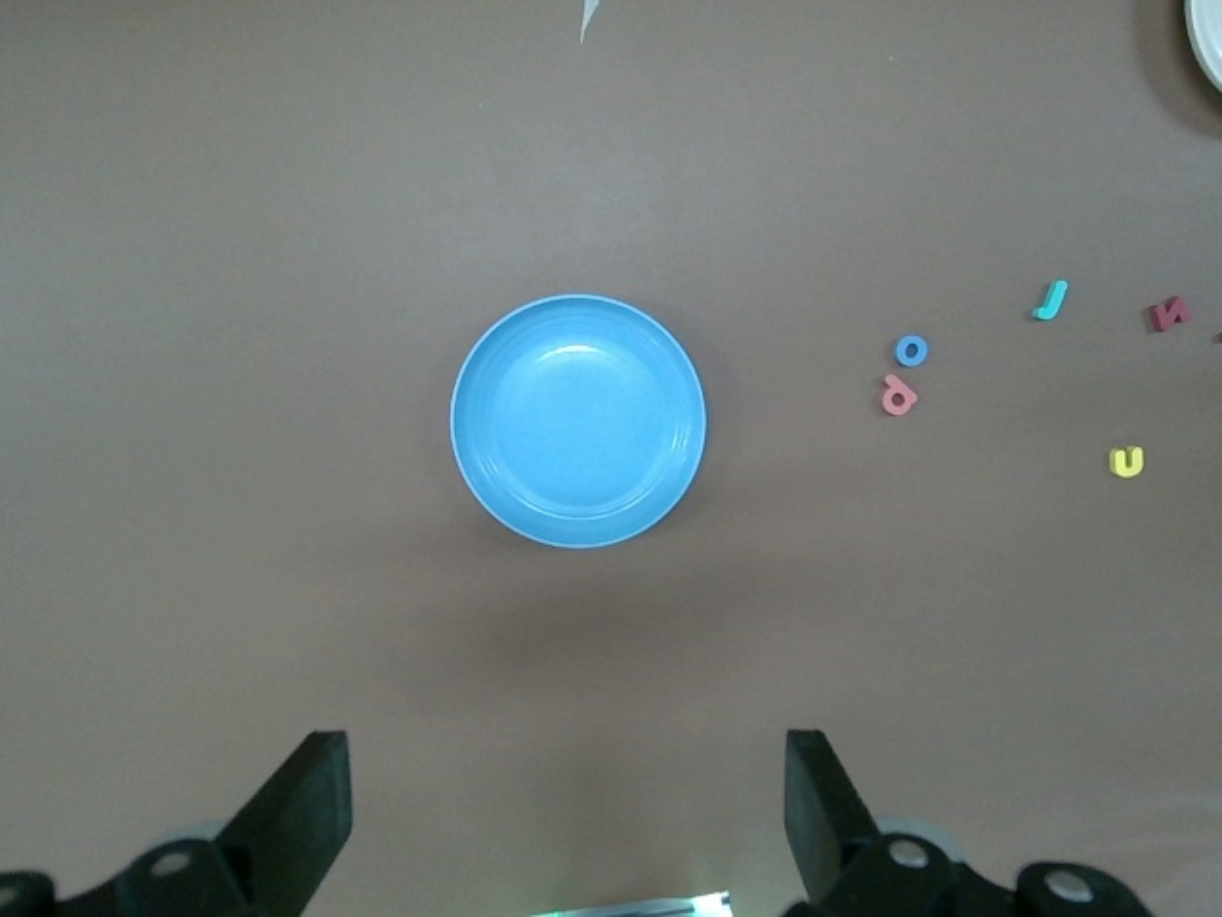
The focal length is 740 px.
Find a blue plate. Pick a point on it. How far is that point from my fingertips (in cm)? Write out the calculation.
Where the fingertips would meet: at (570, 746), depth ≈ 16.4 cm
Blue plate: at (579, 421), depth ≈ 59.0 cm
Ahead = object depth - fingertip depth = 59.0 - 16.4 = 42.6 cm
Right of the fingertips ≈ -1.9 cm
Down from the fingertips ≈ -9.8 cm
Straight-line distance = √(ahead² + right² + down²) = √(42.6² + (-1.9)² + (-9.8)²) = 43.8 cm
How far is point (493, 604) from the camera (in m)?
0.621
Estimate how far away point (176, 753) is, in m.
0.636
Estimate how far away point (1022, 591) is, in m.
0.634
